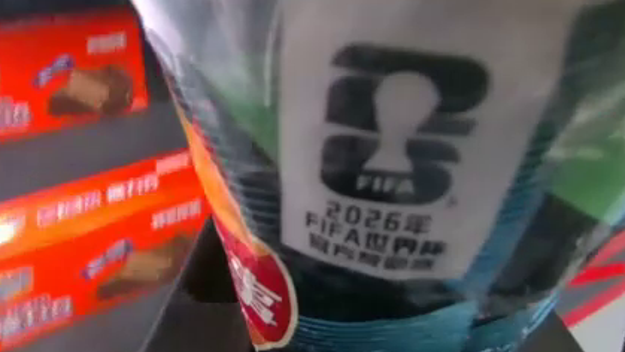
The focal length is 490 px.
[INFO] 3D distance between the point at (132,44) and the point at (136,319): 22.9 cm
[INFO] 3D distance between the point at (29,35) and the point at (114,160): 11.9 cm
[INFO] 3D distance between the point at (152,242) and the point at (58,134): 20.5 cm
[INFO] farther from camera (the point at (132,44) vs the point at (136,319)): The point at (132,44)
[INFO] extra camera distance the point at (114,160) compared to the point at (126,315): 10.3 cm
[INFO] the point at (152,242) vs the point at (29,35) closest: The point at (152,242)
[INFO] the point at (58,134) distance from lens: 43.7 cm
